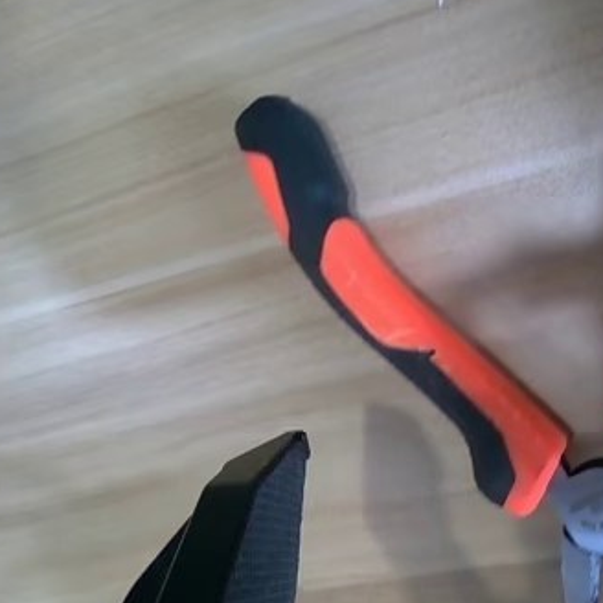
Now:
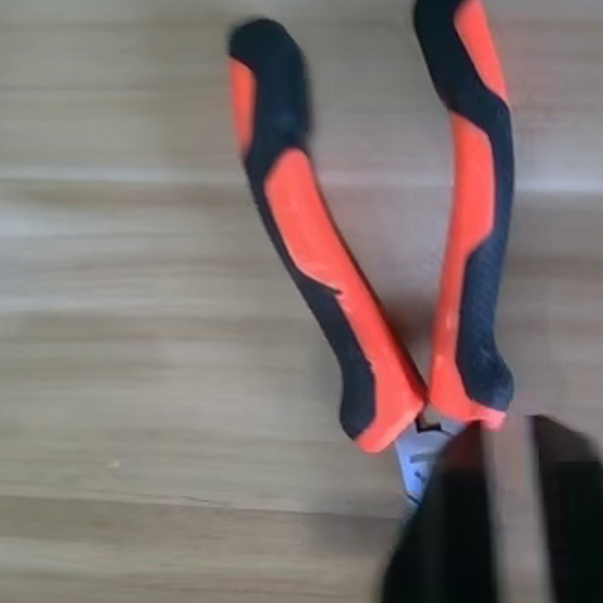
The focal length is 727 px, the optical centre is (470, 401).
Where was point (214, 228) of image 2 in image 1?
[305, 289]
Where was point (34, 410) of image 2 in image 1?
[182, 518]
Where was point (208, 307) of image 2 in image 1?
[320, 374]
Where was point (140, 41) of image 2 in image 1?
[189, 117]
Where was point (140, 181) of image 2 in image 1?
[223, 260]
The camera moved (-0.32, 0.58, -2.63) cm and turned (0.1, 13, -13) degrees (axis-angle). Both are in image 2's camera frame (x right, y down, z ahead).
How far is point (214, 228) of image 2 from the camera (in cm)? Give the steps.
Same point in image 1: (305, 289)
Lens distortion: small
Without the rotation = (305, 289) rotated by (-0.1, -13, 13) degrees = (153, 225)
Shift in x = 153 - 214 = -61 px
Pixels from centre = 153 - 470 = -317 px
Depth = (focal length × move right - pixels from centre × move ahead) / shift = (727 × (-0.32) - (-317) × (-2.63)) / (-61) = (-232.64 - 833.71) / (-61) = -1066.35 / (-61) = 17.5 cm
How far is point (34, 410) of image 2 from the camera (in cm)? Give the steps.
Same point in image 1: (182, 518)
Lens distortion: too large to triangulate
Depth by eye ≈ 18.9 cm
